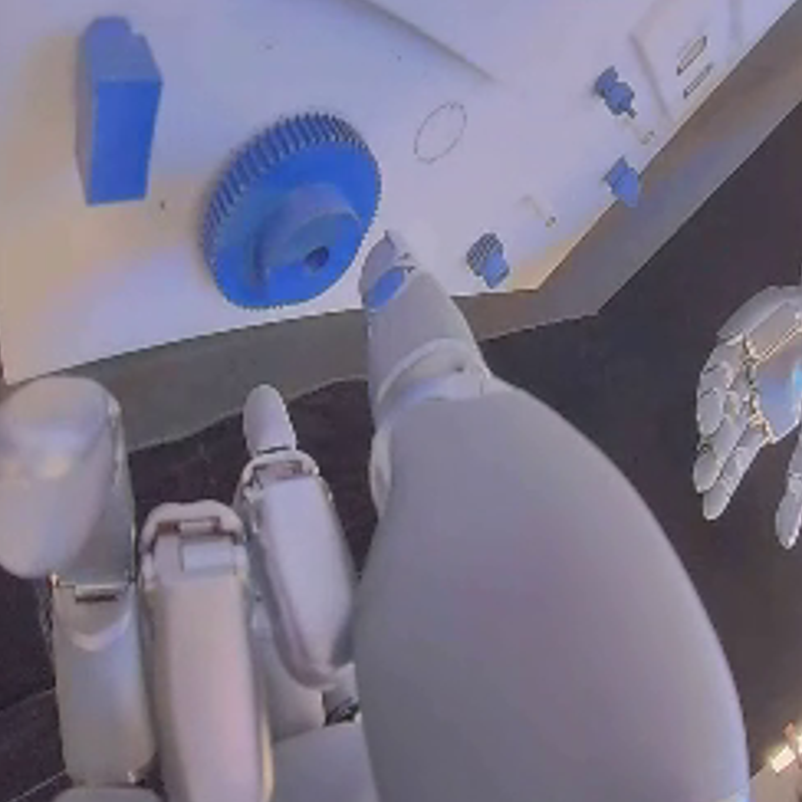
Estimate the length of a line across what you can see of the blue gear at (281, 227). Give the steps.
Real size ≈ 5.8 cm
Opposite edges: (239, 305), (340, 120)
Size in the image = √((340 - 239)² + (305 - 120)²) = 211 px
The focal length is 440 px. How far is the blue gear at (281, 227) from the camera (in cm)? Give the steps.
Distance from the camera = focal length · real size / size in the image = 440 · 5.8 / 211 = 12.1 cm
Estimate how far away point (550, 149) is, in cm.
20.7
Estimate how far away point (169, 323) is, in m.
0.145
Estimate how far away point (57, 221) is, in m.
0.085
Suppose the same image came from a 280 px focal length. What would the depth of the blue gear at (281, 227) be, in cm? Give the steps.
Distance from the camera = focal length · real size / size in the image = 280 · 5.8 / 211 = 7.7 cm
